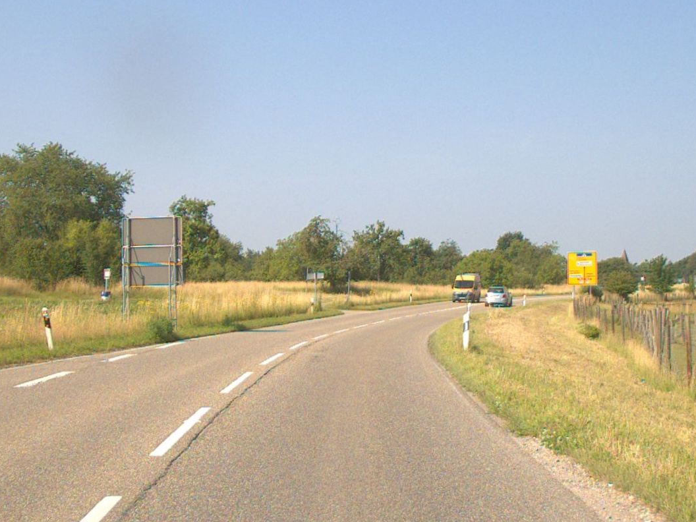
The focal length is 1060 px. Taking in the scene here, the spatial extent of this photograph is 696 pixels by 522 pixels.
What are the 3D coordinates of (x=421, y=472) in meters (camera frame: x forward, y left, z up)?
(9.03, -0.63, -1.71)

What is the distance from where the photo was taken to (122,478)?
8.46 m

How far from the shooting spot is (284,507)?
7492 mm

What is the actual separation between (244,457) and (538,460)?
2.70 meters

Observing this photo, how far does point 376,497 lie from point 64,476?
267 cm

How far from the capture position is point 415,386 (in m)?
17.0

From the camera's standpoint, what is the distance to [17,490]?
8.10 meters

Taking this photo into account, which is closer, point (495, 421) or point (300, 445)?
point (300, 445)

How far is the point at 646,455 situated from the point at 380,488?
2.53 m

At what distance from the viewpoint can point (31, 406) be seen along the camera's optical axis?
13645 millimetres

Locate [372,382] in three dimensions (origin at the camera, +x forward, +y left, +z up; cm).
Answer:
(1769, -40, -193)

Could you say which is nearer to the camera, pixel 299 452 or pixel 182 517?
pixel 182 517

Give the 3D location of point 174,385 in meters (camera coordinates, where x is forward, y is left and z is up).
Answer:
(16.94, 2.78, -1.89)

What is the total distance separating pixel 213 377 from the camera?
18330 millimetres

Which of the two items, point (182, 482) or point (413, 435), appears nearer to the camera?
point (182, 482)

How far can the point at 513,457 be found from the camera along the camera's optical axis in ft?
32.4

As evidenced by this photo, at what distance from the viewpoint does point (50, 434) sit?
11.0m

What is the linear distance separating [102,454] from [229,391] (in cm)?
604

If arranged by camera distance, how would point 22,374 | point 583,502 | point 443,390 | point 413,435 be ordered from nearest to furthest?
point 583,502 < point 413,435 < point 443,390 < point 22,374

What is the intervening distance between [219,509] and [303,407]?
21.6ft

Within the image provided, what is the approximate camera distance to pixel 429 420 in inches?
498

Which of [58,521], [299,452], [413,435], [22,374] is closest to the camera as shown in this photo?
[58,521]

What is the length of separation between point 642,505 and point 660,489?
0.17 meters
